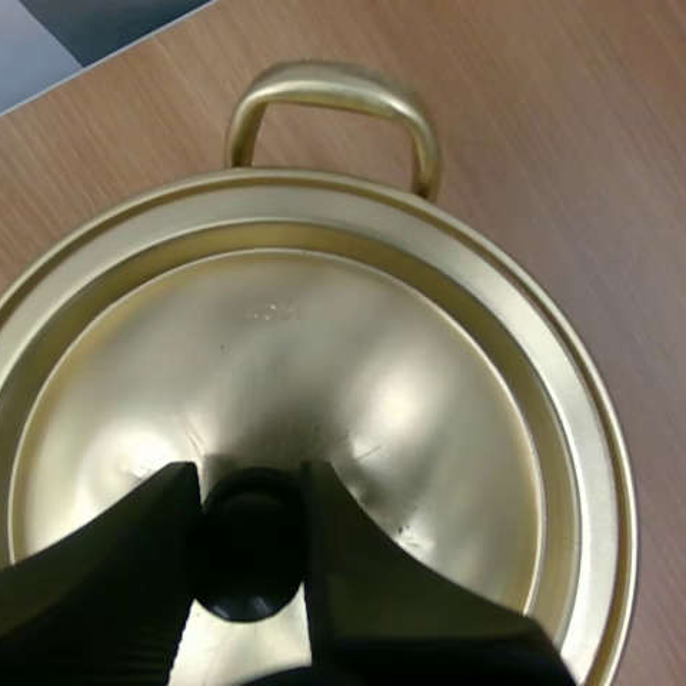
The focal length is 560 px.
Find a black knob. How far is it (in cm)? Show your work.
Location: (249, 556)
Endpoints: (247, 469), (247, 622)
Size in pixels = 622 − 469 = 153 px
Physical size ≈ 3.1 cm
Distance from the camera = focal length × physical size / size in pixels = 560 × 3.1 / 153 = 11.3 cm
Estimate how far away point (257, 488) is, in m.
0.121
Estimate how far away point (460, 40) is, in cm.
21.9
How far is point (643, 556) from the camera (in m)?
0.204
